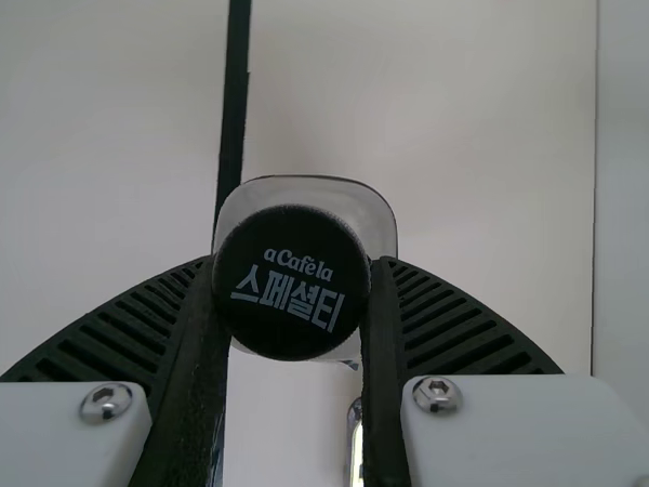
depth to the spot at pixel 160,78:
33.7 centimeters
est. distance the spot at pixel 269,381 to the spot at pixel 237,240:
26.0 centimeters
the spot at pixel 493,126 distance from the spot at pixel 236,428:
32.4 centimeters
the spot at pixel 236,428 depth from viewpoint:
32.9 centimeters
